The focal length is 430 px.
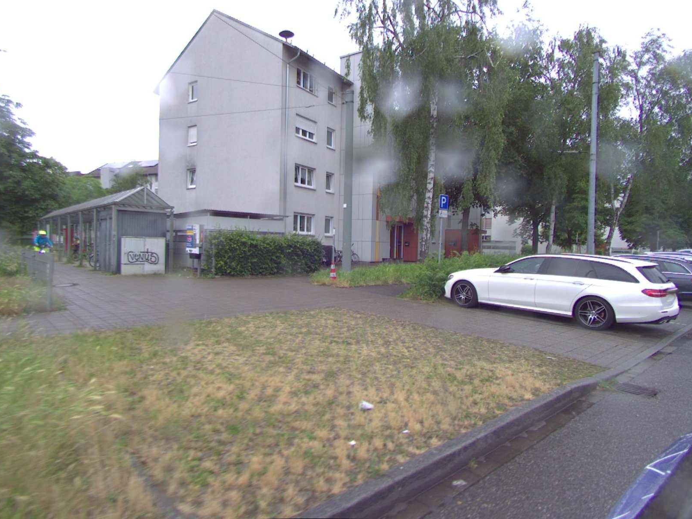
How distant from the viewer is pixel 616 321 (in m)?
9.01

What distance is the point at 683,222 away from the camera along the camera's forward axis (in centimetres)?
6608

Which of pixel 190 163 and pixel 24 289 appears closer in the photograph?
pixel 24 289

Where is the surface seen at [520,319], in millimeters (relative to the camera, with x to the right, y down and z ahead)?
(3699, 1226, 9436)

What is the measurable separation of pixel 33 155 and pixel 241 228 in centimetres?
2763

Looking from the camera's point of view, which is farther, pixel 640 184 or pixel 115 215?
pixel 640 184

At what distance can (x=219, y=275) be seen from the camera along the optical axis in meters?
15.0

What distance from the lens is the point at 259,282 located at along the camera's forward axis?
45.4ft

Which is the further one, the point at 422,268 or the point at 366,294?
the point at 422,268

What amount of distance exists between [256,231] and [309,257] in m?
2.63

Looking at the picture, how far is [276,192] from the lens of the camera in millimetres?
22688

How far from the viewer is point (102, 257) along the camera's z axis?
54.7 ft

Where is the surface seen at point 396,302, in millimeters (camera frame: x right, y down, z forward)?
(1278, 1043, 11062)

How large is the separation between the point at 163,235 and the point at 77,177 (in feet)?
172

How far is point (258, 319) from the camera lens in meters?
7.84

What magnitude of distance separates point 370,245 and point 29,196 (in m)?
26.4

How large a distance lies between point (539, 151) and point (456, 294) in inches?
704

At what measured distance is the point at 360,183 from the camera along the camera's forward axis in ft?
88.0

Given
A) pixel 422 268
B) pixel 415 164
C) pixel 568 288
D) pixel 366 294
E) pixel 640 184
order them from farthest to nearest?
pixel 640 184 → pixel 415 164 → pixel 422 268 → pixel 366 294 → pixel 568 288

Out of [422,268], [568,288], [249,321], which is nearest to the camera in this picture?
[249,321]

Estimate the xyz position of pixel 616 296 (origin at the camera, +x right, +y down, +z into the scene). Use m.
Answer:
(5.31, 0.71, 8.88)

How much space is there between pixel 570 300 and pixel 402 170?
8288 millimetres

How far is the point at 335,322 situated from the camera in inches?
314
